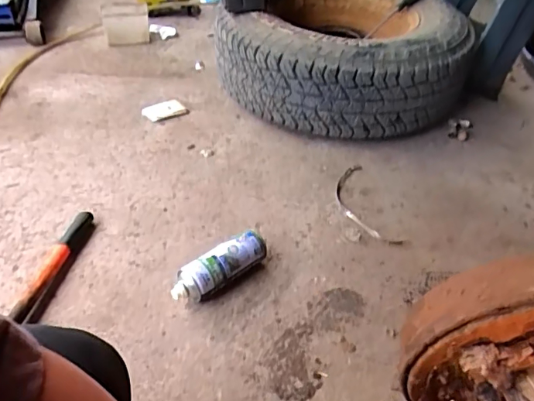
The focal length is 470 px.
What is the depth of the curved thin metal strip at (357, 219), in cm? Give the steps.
Edge pixels: (348, 167), (395, 244)
Physical size: about 19.9 cm
Size in the image = sqrt((395 - 348)^2 + (244 - 167)^2) = 90 px
Distance from the camera = focal length * physical size / size in the image = 470 * 19.9 / 90 = 103.9 cm
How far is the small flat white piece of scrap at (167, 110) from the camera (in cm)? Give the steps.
Edge pixels: (143, 115), (182, 104)
Physical size: about 11.4 cm
Size in the image = sqrt((182 - 143)^2 + (115 - 104)^2) = 41 px
Distance from the camera = focal length * physical size / size in the image = 470 * 11.4 / 41 = 130.7 cm
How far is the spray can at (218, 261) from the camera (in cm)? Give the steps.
Edge pixels: (171, 296), (263, 239)
Physical size: about 19.5 cm
Size in the image = sqrt((263 - 171)^2 + (296 - 239)^2) = 108 px
Distance from the camera = focal length * physical size / size in the image = 470 * 19.5 / 108 = 84.9 cm
